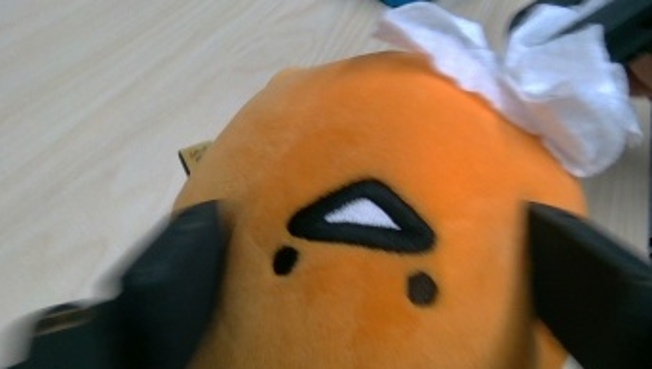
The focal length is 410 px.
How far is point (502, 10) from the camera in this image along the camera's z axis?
32.7 centimetres

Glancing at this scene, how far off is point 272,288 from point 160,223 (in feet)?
0.391

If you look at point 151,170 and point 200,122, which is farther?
point 200,122

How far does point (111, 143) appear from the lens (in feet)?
0.665

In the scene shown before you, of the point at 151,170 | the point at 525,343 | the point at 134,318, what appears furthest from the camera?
the point at 151,170

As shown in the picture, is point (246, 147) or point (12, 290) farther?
point (12, 290)

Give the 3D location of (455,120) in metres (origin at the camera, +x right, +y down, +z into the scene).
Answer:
(0.032, -0.016, 0.103)

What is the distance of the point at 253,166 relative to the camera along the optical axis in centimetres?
9.2

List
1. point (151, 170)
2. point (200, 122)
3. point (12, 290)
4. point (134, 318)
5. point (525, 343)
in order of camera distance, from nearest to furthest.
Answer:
point (134, 318)
point (525, 343)
point (12, 290)
point (151, 170)
point (200, 122)

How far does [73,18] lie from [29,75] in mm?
50

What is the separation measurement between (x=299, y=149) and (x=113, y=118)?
16.0 centimetres

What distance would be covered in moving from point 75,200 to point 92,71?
0.082 meters

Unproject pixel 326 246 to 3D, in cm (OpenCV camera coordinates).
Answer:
(0.0, 1.2, 8.2)

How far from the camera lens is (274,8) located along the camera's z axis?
0.282m

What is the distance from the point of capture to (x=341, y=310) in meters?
0.078

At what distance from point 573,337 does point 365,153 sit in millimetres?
53

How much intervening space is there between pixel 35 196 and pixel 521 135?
0.194 metres

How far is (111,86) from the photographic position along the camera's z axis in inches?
8.76

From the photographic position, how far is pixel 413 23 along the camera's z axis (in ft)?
0.336

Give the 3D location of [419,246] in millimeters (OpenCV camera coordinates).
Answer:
(19, 12, 81)

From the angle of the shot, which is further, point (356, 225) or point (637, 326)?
point (356, 225)

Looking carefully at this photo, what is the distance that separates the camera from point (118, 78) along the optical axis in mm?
226

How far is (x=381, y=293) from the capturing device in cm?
7.9
